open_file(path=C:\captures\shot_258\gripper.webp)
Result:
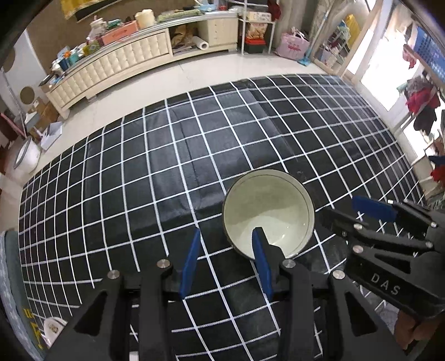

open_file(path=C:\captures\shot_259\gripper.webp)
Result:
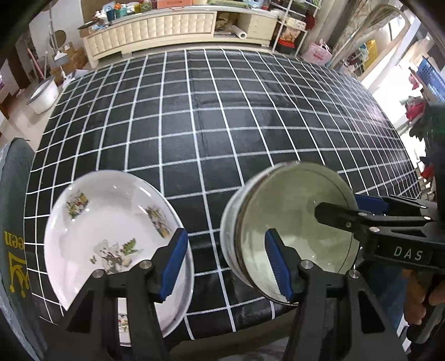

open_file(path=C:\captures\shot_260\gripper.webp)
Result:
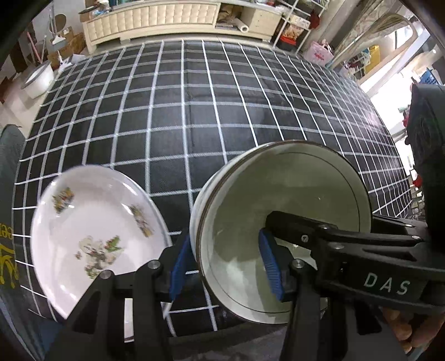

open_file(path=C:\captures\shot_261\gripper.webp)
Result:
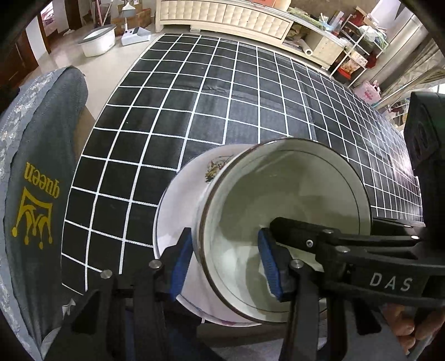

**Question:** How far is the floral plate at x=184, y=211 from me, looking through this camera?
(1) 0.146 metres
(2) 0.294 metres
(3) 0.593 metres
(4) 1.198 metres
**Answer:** 1

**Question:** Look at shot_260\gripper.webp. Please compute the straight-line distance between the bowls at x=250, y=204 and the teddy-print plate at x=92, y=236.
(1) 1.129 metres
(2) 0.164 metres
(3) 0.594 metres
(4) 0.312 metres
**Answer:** 2

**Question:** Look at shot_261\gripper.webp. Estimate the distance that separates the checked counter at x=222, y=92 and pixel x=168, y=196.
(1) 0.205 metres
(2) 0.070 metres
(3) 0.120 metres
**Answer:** 1

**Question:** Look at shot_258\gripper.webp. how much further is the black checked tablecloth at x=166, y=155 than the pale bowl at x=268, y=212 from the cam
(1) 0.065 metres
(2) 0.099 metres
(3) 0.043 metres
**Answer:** 3

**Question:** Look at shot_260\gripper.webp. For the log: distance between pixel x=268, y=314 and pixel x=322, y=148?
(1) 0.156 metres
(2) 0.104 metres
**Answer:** 2

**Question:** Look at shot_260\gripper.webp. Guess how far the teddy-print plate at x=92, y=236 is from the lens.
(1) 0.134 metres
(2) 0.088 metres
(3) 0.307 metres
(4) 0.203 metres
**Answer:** 1

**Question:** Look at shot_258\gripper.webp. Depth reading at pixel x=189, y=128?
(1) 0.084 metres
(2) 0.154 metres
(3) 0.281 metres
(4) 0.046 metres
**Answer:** 3

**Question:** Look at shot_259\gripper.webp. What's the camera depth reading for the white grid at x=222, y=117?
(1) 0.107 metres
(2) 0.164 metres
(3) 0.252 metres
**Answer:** 3

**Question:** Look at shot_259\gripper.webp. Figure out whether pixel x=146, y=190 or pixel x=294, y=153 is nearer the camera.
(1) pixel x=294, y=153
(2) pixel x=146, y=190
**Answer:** 2

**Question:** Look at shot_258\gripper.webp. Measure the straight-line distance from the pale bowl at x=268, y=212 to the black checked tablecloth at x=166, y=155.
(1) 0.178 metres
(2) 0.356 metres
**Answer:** 1

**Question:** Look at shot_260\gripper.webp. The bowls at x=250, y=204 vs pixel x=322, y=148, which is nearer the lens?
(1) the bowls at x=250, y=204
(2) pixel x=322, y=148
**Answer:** 2

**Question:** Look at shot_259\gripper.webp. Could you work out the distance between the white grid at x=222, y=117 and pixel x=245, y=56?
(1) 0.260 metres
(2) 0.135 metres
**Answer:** 1

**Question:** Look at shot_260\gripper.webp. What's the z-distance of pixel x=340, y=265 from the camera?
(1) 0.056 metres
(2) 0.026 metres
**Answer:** 1

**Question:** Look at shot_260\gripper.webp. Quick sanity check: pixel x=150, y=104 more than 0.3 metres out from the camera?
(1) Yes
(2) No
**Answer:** 2

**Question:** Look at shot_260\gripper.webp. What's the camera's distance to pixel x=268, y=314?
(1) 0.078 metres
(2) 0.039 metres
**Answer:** 1

